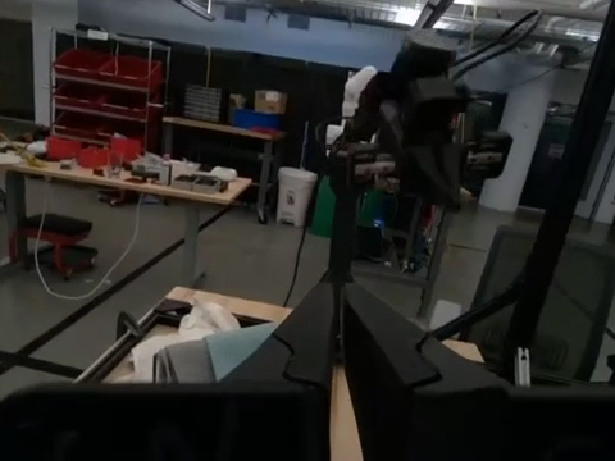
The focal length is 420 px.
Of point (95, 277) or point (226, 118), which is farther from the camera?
point (226, 118)

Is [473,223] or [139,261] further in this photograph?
[473,223]

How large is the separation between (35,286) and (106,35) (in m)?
4.384

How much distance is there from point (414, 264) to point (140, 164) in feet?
7.757

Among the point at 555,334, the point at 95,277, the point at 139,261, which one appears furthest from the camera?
the point at 139,261

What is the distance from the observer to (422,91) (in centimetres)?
45.9

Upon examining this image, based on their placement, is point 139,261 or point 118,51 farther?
point 118,51

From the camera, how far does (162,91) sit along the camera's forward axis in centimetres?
588.3

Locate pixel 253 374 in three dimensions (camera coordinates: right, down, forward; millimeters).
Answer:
(-8, 21, 60)

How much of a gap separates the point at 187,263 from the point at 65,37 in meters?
4.742

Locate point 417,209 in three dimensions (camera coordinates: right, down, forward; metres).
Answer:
(0.950, -0.183, 3.603)

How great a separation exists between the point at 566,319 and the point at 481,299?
335 millimetres

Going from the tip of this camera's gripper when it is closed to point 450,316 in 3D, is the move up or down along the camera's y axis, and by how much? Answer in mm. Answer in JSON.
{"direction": "down", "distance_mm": 309}

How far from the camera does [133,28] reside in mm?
5946

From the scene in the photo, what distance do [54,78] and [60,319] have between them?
4.746 m

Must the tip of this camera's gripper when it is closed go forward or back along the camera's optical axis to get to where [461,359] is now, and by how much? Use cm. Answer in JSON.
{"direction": "back", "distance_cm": 4.3}

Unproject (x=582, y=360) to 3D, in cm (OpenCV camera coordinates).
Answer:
(100.9, 47.8, 150.7)

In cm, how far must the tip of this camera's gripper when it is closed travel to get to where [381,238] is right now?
356.8

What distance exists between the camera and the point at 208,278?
3.499m

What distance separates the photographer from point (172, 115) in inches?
232.10

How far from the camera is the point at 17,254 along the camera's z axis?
3118 millimetres

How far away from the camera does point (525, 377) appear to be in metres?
0.790

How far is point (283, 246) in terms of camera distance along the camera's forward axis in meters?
4.650

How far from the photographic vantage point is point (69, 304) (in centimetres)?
277.7

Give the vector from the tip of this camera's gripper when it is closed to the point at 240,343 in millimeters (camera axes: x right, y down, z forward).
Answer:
(-98, 129, 434)

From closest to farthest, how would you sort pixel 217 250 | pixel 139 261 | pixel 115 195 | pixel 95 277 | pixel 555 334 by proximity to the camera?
pixel 555 334, pixel 95 277, pixel 139 261, pixel 217 250, pixel 115 195

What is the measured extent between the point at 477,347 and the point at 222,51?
5.865 m
